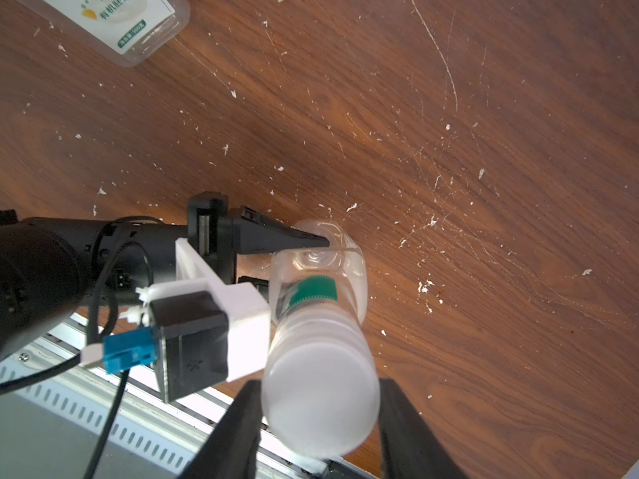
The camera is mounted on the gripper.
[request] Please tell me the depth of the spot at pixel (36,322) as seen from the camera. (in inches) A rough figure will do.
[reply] 5
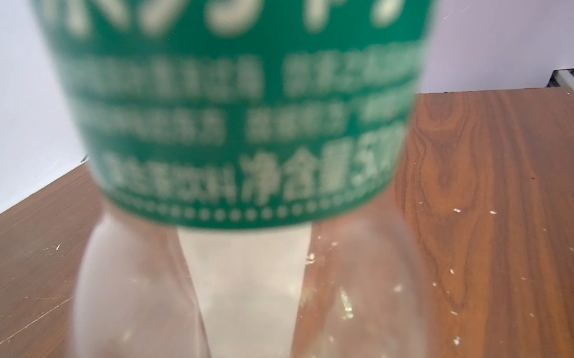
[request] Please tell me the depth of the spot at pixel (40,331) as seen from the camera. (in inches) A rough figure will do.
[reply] 7
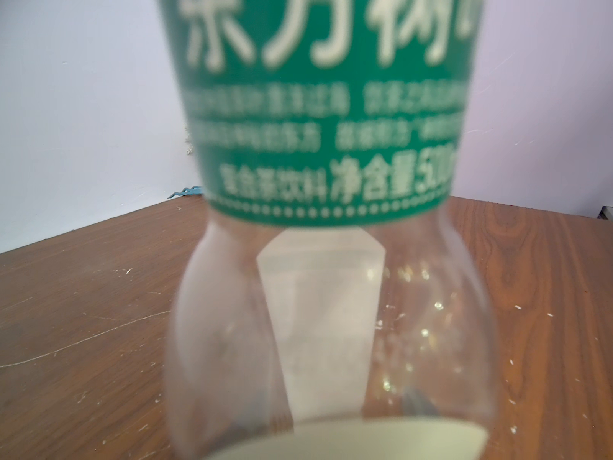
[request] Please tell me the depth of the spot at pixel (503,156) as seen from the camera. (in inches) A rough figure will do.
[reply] 17
